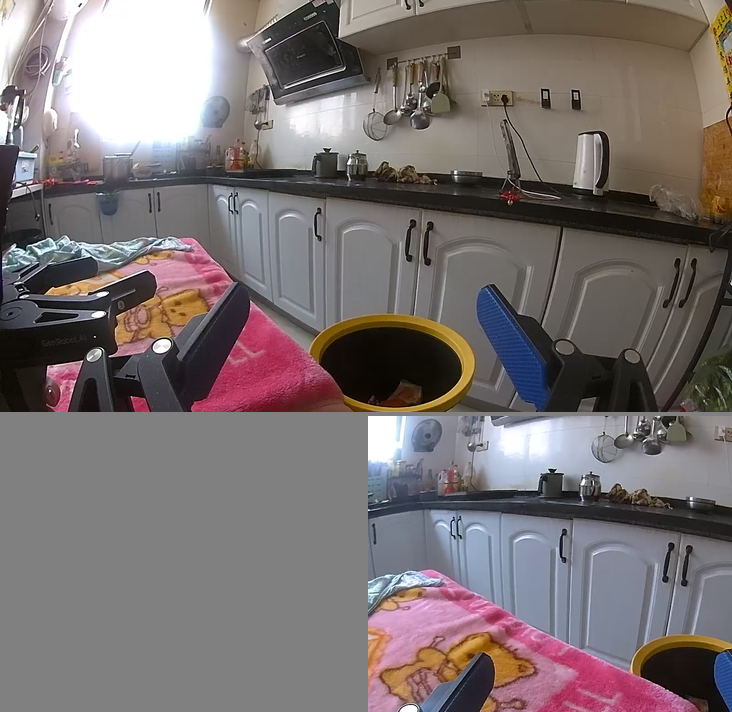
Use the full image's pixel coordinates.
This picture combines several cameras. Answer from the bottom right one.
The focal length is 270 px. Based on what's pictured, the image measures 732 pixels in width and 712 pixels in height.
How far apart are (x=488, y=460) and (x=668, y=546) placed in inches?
67.89

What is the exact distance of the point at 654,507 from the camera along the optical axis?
43.76 inches

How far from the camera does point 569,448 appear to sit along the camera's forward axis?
154.7cm

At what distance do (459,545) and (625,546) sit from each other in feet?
3.276

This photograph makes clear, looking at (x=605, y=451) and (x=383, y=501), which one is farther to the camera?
(x=383, y=501)

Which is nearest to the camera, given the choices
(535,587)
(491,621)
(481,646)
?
(481,646)

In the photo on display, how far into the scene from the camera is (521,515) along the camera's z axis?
1123 mm

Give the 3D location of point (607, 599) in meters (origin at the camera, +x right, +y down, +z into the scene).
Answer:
(0.204, 0.128, 0.942)

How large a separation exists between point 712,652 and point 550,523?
74.3 cm

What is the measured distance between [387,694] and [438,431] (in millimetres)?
2416

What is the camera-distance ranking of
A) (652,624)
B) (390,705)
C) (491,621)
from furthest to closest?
1. (652,624)
2. (491,621)
3. (390,705)

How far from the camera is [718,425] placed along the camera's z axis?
990mm

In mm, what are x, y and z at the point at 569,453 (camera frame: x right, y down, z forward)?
(94, -676, 1556)

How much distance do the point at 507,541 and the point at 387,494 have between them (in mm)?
1405

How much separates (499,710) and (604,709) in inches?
4.82

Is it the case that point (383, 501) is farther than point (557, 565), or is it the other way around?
point (383, 501)

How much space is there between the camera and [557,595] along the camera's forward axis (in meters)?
1.086

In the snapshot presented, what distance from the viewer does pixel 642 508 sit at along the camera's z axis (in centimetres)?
98.2

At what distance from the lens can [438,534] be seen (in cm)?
163.7

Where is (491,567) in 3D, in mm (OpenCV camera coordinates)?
(-293, 17, 1333)

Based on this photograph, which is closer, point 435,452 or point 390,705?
point 390,705

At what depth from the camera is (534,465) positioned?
5.723ft

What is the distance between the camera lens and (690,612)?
74.9 cm
